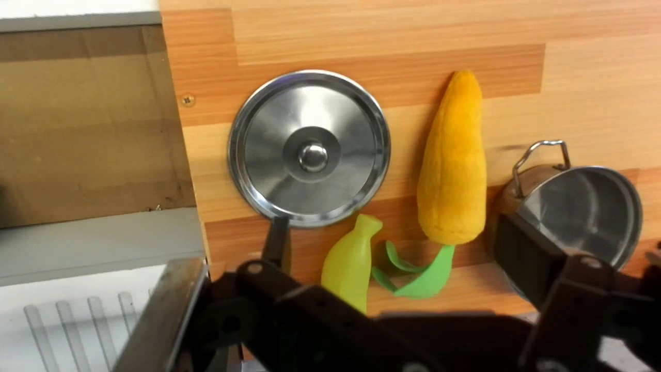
**The banana at pixel column 347, row 261 — depth (cm)? Digits only.**
24.2

**Judging by the image, how wide do you think the metal lid at pixel column 312, row 154 is (cm)? Digits only.**
9.9

**Please report the distance between the lens and the metal lid at pixel column 312, row 154. (in cm) Digits only.**
23.4

**From where this photo was taken, how far away is the pot at pixel column 585, row 206 (cm)? Digits only.**
24.5

